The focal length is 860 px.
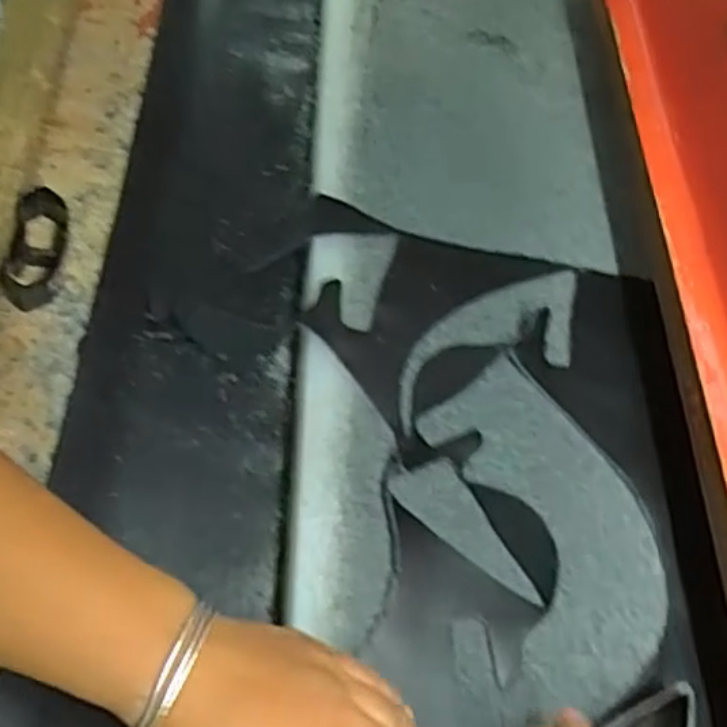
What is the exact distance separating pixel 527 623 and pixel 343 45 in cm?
46.9

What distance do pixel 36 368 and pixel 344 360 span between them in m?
0.189

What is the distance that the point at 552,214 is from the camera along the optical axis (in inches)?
26.75

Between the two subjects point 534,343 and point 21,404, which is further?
point 534,343

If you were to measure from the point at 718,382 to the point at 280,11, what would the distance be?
19.06 inches

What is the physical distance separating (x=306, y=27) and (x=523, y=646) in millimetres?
543

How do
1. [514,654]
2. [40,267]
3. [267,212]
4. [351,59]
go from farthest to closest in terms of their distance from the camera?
[351,59] → [267,212] → [40,267] → [514,654]

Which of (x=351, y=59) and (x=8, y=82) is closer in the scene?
(x=8, y=82)

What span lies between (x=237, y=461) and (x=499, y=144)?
0.340 metres

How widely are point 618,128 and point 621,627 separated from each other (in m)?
0.416

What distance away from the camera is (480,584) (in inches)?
19.88

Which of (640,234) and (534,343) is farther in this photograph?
(640,234)

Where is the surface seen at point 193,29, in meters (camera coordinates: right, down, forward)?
(-0.143, -0.282, 0.715)

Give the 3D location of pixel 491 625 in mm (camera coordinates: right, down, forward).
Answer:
(73, 150, 494)

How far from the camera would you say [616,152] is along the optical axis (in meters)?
0.712

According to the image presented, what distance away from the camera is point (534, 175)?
688 mm

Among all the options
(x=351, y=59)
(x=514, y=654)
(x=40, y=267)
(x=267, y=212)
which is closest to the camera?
(x=514, y=654)

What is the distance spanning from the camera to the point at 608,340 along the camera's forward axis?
610 mm

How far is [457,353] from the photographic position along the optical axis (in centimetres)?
58.6

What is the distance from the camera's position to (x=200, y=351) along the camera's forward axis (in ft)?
1.878

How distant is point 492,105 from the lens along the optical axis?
711mm

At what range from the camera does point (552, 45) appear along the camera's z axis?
0.758 m

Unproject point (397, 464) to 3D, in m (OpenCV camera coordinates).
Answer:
(0.021, 0.061, 0.525)
